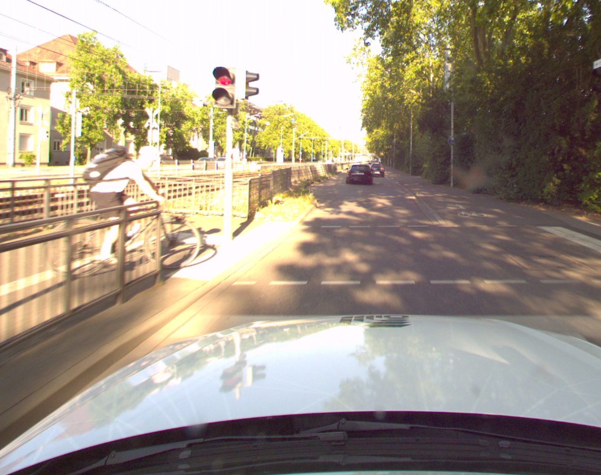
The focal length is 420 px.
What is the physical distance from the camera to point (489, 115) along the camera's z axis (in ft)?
51.2

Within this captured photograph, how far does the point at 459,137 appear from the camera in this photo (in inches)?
1008

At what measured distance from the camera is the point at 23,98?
48474 millimetres

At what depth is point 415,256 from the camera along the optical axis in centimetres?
668

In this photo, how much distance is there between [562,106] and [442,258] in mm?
8181

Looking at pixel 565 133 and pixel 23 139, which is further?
pixel 23 139

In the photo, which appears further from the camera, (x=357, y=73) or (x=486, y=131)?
(x=357, y=73)

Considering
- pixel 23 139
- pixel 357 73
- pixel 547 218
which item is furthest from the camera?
pixel 23 139

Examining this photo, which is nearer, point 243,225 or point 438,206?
point 243,225

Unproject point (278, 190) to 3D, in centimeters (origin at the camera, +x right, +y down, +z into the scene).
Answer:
(-78, -183, 1684)

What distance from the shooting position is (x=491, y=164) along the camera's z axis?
1519 cm

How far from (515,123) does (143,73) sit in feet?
193

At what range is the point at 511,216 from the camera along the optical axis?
10.5 m

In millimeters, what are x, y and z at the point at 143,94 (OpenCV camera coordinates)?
(-21240, -19701, 59956)

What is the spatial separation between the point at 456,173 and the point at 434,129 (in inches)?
290

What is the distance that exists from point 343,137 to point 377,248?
213ft

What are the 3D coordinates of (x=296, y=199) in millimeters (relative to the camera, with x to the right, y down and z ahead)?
(-64, -1370, 15737)

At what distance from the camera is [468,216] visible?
10762 millimetres

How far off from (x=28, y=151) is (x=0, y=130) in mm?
4203

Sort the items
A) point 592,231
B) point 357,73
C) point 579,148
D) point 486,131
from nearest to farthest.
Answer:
point 592,231 → point 579,148 → point 486,131 → point 357,73

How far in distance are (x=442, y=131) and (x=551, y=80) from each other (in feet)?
56.9

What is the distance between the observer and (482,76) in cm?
1470

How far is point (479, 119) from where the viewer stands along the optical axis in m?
18.3
